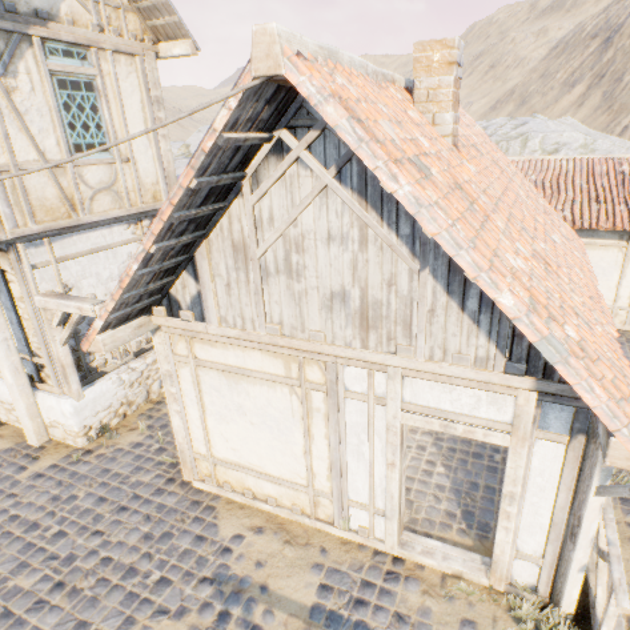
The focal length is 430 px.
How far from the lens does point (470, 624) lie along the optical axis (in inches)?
192

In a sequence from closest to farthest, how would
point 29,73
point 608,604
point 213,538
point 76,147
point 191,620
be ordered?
point 608,604 → point 191,620 → point 213,538 → point 29,73 → point 76,147

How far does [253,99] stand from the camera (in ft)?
11.6

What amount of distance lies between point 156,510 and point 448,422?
491 centimetres

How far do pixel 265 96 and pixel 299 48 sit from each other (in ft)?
1.56

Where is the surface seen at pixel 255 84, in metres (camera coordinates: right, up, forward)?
(-0.44, 1.75, 3.28)

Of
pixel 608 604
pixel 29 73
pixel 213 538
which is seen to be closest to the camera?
pixel 608 604

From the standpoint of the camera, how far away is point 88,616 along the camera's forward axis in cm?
544

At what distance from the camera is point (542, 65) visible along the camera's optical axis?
68.2 meters

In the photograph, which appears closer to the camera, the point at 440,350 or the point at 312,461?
the point at 440,350

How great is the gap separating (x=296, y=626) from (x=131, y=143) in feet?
28.3

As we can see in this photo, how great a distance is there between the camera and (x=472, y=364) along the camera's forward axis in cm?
420

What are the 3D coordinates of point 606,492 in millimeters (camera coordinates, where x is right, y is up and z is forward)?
(2788, -1688, 3851)

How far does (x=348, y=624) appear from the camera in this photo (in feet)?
16.5

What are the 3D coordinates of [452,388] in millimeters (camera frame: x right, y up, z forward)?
(1504, -795, 4523)

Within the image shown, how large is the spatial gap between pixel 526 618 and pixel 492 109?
7592 centimetres

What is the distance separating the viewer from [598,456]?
388cm

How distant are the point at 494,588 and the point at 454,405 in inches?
103

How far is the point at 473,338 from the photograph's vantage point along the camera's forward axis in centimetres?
408

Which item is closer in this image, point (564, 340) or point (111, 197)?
point (564, 340)

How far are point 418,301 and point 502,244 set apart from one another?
948 mm

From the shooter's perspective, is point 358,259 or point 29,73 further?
point 29,73

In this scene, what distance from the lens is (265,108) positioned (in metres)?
3.77
